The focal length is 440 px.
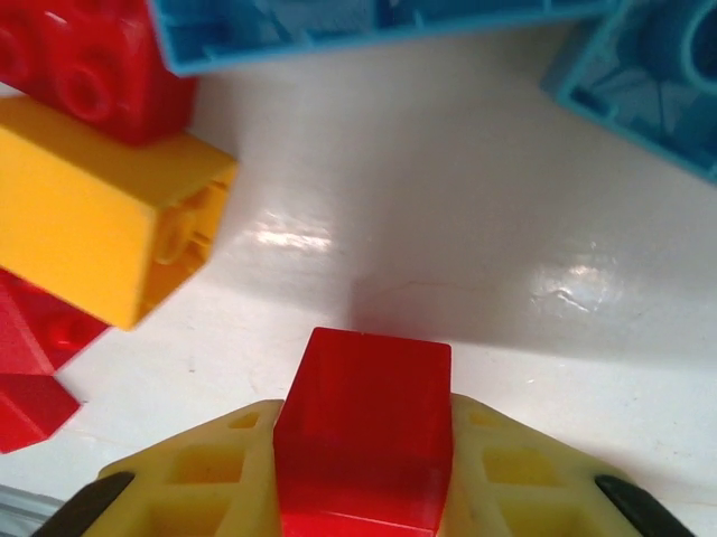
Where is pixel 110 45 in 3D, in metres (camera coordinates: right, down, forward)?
(-0.042, -0.038, 0.074)

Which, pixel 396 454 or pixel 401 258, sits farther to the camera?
pixel 401 258

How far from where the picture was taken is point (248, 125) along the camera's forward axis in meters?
0.10

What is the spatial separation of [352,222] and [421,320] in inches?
1.19

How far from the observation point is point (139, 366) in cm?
14.3

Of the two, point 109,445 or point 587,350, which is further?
point 109,445

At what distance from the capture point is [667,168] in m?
0.08

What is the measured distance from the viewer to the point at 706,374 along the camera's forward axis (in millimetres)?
99

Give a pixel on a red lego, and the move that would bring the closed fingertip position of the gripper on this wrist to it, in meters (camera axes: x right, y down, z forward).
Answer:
(364, 380), offset (0.000, -0.011, -0.007)

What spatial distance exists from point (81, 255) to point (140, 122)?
0.090ft

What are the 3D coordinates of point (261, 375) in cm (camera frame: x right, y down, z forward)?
(-2.8, 3.2, 13.2)

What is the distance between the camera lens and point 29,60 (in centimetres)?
7.8

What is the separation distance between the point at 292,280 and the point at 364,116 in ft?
0.15

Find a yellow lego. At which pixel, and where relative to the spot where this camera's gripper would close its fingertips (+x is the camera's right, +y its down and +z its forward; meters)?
[105,241], offset (-0.047, -0.039, -0.014)

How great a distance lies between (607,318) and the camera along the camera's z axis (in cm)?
9.8

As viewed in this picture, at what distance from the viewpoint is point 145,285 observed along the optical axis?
0.09m

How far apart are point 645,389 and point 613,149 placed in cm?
6.0

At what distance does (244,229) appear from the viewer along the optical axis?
0.11m
